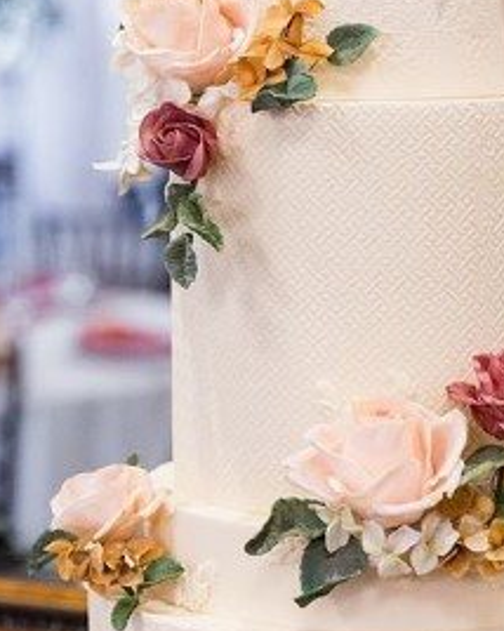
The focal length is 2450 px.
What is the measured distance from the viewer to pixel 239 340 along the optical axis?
192 centimetres

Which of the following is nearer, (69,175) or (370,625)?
(370,625)

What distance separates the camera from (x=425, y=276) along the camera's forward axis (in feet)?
6.11

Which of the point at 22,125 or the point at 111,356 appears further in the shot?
the point at 22,125

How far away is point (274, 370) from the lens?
1.90 meters

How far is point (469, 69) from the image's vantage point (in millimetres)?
1904

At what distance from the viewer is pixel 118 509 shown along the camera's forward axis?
1.93 metres

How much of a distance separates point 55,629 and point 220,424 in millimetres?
929

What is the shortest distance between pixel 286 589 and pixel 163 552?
114 millimetres

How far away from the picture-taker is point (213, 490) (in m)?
1.97

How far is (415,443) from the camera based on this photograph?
5.88 ft

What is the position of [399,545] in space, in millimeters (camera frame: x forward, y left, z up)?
(1794, -108, -168)

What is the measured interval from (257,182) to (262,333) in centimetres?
12

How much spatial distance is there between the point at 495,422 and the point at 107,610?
0.37 metres

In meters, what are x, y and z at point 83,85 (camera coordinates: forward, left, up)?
(6.67, 0.46, 0.62)

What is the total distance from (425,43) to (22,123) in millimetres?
5158

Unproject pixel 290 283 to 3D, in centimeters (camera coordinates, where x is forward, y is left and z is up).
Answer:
(188, -3, 2)

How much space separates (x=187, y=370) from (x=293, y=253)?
16cm

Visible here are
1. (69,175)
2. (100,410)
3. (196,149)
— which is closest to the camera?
(196,149)

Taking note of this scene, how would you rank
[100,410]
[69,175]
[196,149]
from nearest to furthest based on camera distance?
[196,149] < [100,410] < [69,175]

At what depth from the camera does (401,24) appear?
189 cm

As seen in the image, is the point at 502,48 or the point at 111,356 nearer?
the point at 502,48

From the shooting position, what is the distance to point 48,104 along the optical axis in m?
6.87
